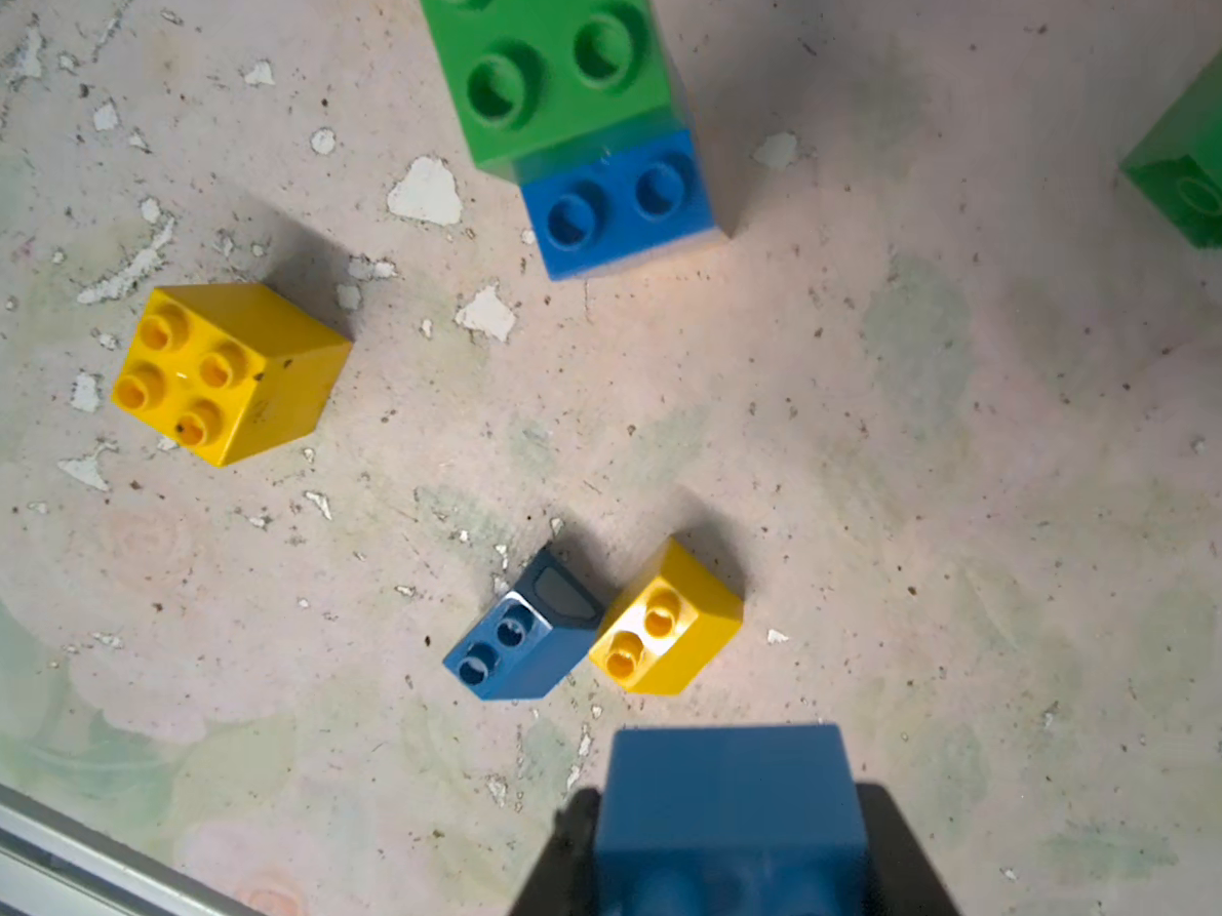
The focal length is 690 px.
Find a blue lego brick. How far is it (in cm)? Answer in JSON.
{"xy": [727, 832], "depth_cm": 7.6}
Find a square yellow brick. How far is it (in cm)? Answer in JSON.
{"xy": [673, 614], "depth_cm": 18.6}
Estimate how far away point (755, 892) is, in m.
0.075
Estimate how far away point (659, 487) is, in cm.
21.5
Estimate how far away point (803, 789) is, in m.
0.082
